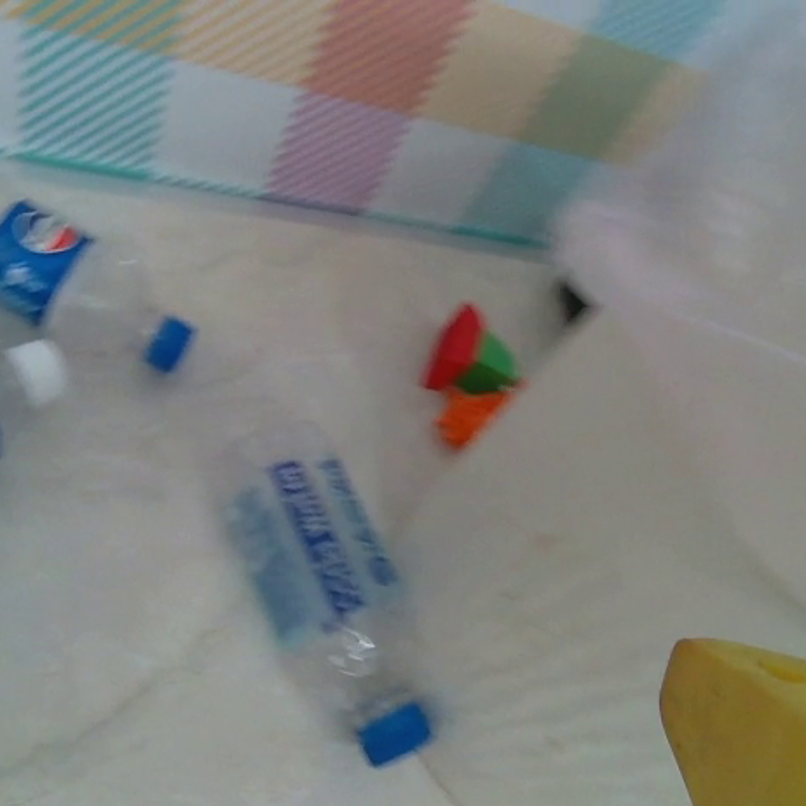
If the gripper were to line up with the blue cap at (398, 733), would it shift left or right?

Looks like right.

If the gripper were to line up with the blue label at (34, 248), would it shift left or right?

Looks like left.

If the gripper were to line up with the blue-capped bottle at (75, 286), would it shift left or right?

Looks like left.

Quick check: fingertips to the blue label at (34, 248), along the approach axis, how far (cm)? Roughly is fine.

About 28 cm, forward only.

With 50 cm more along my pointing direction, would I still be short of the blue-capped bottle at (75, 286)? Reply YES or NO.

NO.

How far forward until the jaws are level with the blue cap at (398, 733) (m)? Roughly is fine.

0.14 m ahead.

